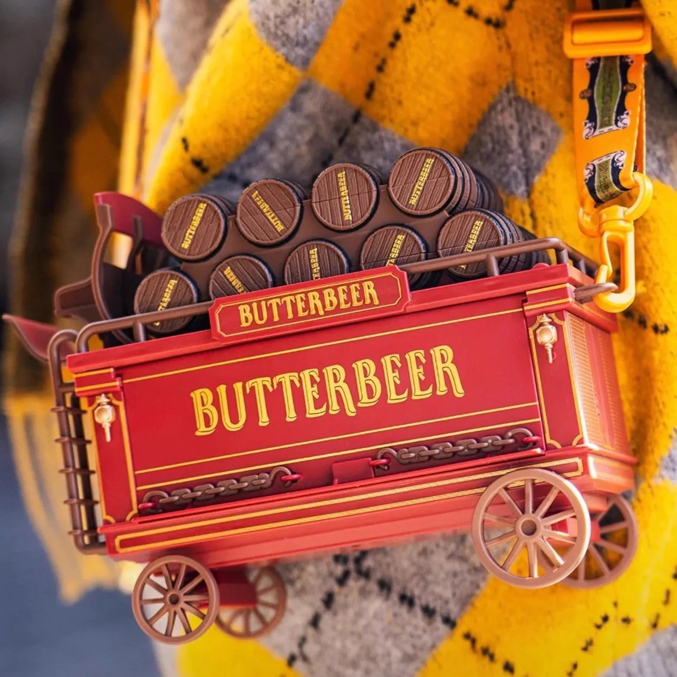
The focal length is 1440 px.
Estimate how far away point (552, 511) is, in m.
0.509
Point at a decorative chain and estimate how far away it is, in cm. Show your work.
Location: (457, 448)
Edge pixels: (371, 463), (539, 437)
Size in pixels = sqrt((539 - 371)^2 + (463 - 437)^2) = 170 px
Physical size: about 6.0 cm
Distance = focal length * physical size / size in pixels = 1440 * 6.0 / 170 = 50.8 cm
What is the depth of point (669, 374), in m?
0.569
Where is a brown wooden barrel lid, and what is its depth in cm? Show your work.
Location: (470, 240)
Edge pixels: (448, 271), (491, 214)
Size in pixels = sqrt((491 - 448)^2 + (271 - 214)^2) = 71 px
Physical size: about 2.6 cm
Distance = focal length * physical size / size in pixels = 1440 * 2.6 / 71 = 52.7 cm
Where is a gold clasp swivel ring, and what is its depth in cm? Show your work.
Location: (617, 235)
Edge pixels: (608, 311), (635, 172)
Size in pixels = sqrt((635 - 608)^2 + (311 - 172)^2) = 142 px
Physical size: about 5.4 cm
Distance = focal length * physical size / size in pixels = 1440 * 5.4 / 142 = 54.8 cm
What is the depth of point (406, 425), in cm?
51.3
